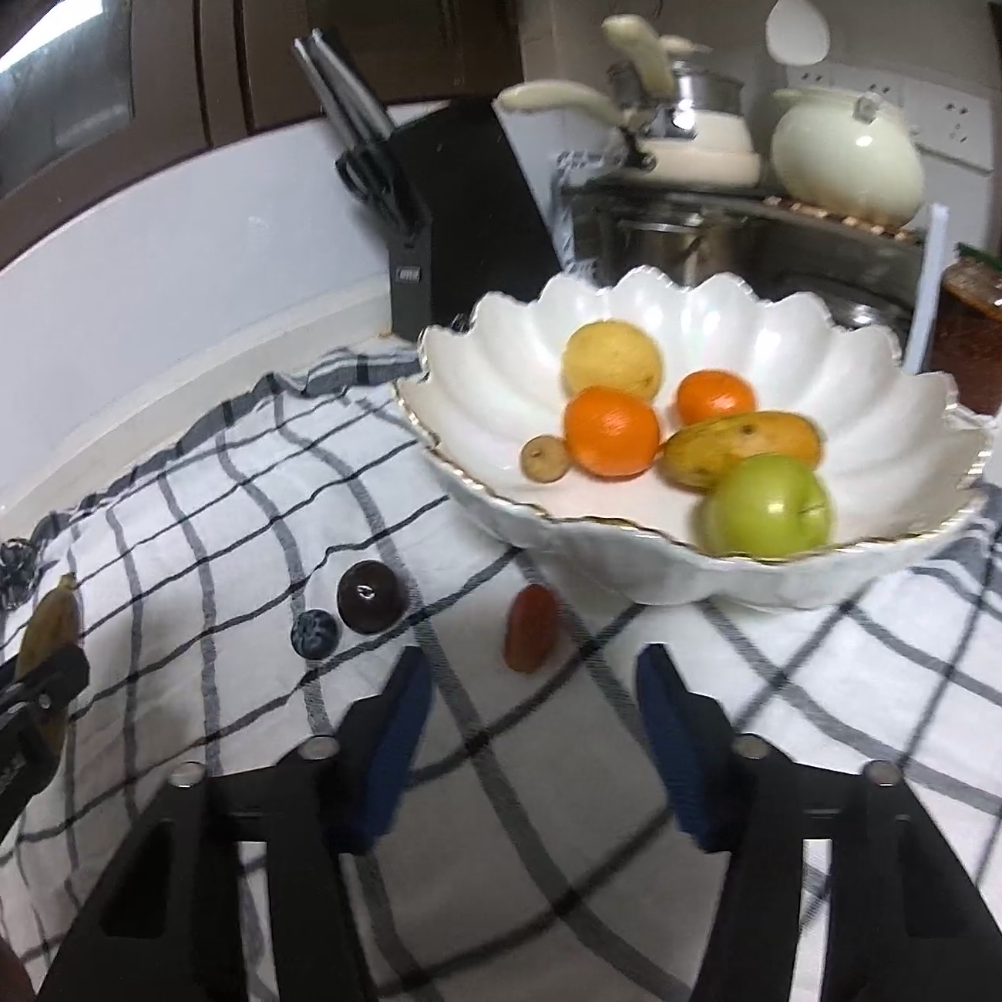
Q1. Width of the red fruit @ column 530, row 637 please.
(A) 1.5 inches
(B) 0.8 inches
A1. (B)

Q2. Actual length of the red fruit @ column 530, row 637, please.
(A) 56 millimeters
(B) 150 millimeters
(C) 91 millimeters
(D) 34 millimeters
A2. (D)

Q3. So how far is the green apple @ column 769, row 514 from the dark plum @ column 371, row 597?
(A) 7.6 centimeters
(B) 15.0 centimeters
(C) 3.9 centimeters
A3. (B)

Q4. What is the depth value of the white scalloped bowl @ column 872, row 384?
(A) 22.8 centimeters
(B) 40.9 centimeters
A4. (A)

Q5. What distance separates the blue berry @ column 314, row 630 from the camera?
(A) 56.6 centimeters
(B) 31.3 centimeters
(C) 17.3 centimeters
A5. (C)

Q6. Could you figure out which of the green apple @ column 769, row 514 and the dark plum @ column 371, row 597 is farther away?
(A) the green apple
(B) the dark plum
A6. (B)

